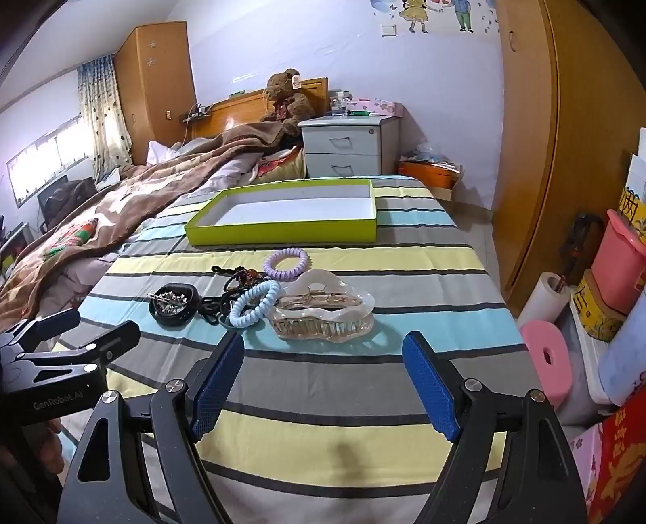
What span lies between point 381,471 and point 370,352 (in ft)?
0.31

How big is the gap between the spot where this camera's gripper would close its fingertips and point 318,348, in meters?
0.07

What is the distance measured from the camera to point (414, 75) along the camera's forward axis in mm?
1011

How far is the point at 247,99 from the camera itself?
1.51m

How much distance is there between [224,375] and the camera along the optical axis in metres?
0.09

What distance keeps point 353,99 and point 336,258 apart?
4.311ft

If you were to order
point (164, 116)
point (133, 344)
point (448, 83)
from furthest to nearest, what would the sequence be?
point (164, 116) > point (448, 83) > point (133, 344)

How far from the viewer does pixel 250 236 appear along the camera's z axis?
0.32 meters

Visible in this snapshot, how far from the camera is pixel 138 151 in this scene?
1855 mm

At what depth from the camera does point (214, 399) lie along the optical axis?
0.08 meters

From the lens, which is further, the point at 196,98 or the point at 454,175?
the point at 196,98

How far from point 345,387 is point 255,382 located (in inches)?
2.69

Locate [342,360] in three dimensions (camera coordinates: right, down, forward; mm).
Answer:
(17, 70, 186)

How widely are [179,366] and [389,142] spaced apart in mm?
1246

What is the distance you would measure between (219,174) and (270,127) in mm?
571

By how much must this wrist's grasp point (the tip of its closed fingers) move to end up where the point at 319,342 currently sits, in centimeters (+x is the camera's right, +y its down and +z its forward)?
(-0.2, 2.3, 7.2)

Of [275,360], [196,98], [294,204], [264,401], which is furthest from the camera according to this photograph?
[196,98]

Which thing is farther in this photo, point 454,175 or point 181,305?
point 454,175

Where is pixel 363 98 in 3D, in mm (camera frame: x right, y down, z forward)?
(238, -970, 1145)

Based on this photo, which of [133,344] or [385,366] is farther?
[385,366]

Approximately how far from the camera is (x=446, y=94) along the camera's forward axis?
996mm

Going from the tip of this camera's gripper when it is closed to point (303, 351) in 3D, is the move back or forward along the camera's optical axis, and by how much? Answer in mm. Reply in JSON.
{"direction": "forward", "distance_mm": 66}

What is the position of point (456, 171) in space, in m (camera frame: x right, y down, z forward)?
(0.700, -0.513, 1.074)

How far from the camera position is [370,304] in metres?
0.18

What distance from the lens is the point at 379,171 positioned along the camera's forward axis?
41.22 inches

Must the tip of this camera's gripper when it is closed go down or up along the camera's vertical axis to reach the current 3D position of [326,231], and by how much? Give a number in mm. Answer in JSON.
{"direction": "up", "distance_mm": 85}

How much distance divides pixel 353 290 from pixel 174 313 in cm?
19.4
